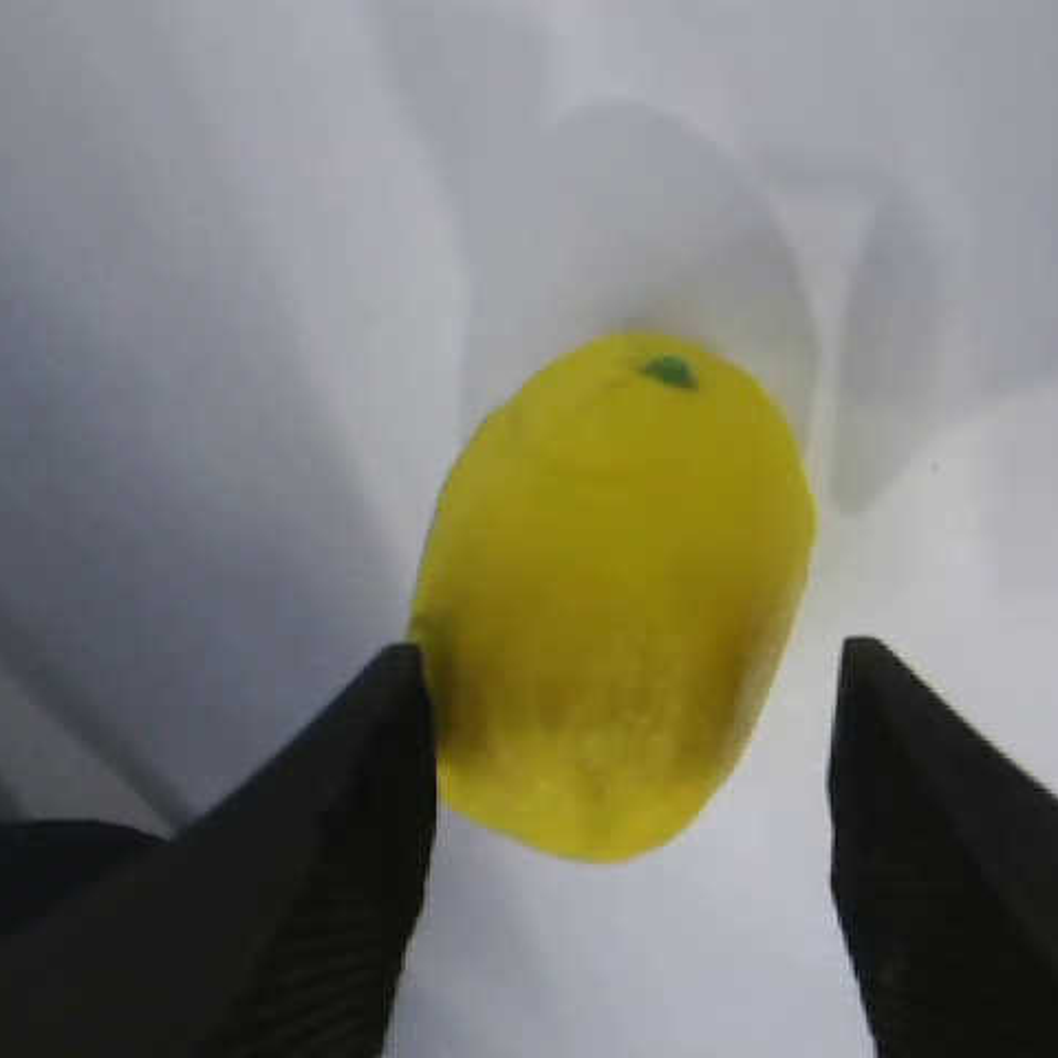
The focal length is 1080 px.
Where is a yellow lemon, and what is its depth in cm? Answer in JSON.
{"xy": [616, 556], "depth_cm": 12.0}
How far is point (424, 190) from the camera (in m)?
0.159
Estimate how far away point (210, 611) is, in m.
0.213
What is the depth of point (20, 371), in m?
0.205
